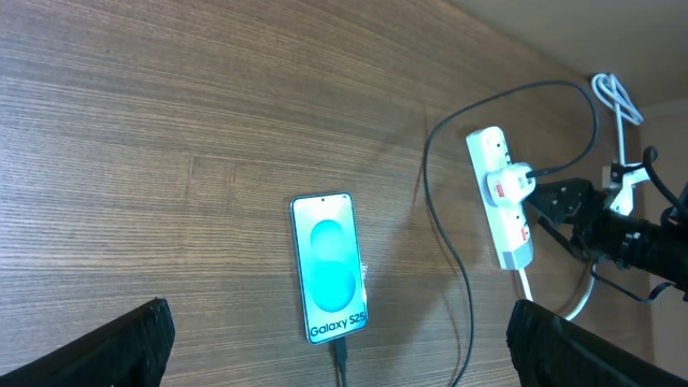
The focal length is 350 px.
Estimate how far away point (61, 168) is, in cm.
26.1
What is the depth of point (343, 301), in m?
0.363
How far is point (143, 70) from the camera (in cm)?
29.6
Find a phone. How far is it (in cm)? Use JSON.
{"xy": [326, 238], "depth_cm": 36.1}
